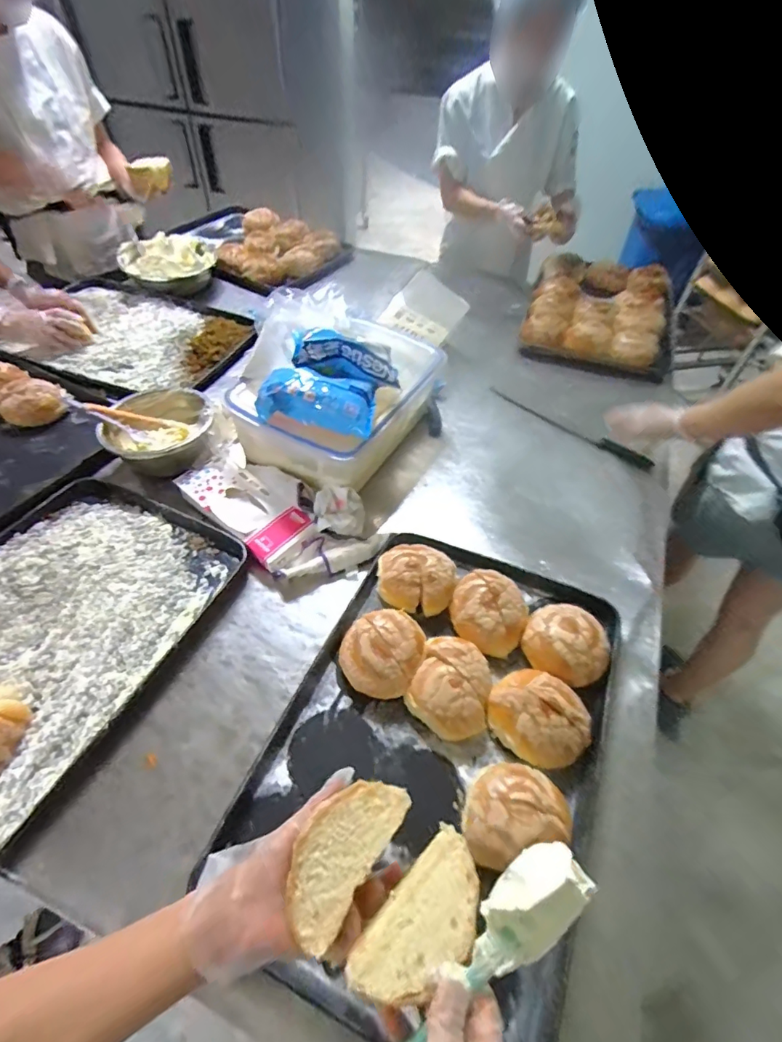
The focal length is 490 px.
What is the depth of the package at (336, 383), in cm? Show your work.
Endpoints: (271, 372), (381, 417)
Actual size ≈ 21.4 cm
Size in the image = √((381 - 271)² + (417 - 372)²) = 119 px
Distance = focal length · actual size / size in the image = 490 · 21.4 / 119 = 88.1 cm
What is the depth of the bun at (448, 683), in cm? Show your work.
Endpoints: (449, 636), (449, 742)
Actual size ≈ 14.8 cm
Size in the image = 742 - 636 = 106 px
Distance = focal length · actual size / size in the image = 490 · 14.8 / 106 = 68.4 cm
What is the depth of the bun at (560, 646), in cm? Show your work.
Endpoints: (526, 623), (609, 663)
Actual size ≈ 13.6 cm
Size in the image = √((609 - 526)² + (663 - 623)²) = 92 px
Distance = focal length · actual size / size in the image = 490 · 13.6 / 92 = 72.4 cm
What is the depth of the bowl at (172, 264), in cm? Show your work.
Endpoints: (117, 261), (215, 266)
Actual size ≈ 29.2 cm
Size in the image = √((215 - 117)² + (266 - 261)²) = 98 px
Distance = focal length · actual size / size in the image = 490 · 29.2 / 98 = 146.0 cm
